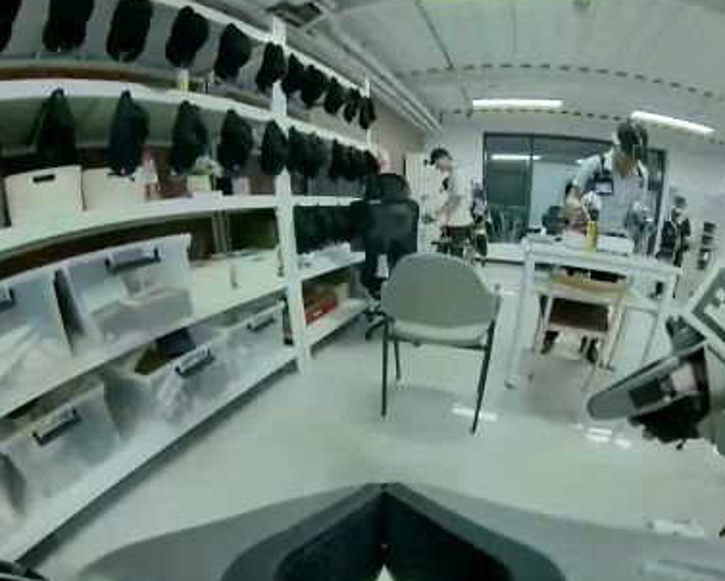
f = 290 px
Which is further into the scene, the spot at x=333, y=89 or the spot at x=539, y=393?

The spot at x=333, y=89

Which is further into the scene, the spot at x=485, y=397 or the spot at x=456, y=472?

The spot at x=485, y=397

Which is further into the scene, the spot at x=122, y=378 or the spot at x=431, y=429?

The spot at x=431, y=429

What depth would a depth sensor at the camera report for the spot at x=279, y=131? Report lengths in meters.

1.3 meters

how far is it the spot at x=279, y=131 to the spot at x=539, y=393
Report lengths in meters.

1.9 meters

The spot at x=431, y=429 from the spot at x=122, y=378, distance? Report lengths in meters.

1.3 meters

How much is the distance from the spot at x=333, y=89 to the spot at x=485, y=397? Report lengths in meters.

2.0 meters

